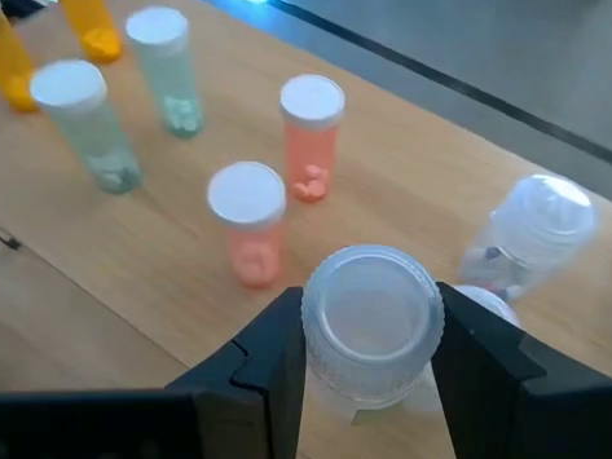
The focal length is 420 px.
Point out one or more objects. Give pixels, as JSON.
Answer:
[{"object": "clear cap", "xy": [370, 322]}]

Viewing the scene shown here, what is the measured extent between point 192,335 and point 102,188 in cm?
9.2

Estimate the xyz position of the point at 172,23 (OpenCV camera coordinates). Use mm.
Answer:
(-60, -93, 191)

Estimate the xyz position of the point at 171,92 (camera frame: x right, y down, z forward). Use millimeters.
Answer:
(-67, -68, 212)

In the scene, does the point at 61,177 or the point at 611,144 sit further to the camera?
the point at 611,144

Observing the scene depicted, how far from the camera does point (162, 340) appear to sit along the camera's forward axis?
182 millimetres

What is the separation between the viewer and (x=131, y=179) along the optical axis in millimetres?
217

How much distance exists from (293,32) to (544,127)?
1.17 metres

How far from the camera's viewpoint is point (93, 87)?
170 mm

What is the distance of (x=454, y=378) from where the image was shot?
0.263 feet

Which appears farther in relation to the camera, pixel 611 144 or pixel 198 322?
pixel 611 144

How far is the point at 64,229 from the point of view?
0.678ft

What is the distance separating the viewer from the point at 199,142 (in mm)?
236

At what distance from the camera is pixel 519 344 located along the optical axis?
7.1 cm

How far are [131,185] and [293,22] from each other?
1.97 m

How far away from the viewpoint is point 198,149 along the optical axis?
0.23 m

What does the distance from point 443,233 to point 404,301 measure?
131mm

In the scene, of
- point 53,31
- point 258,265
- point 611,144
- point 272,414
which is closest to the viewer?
point 272,414
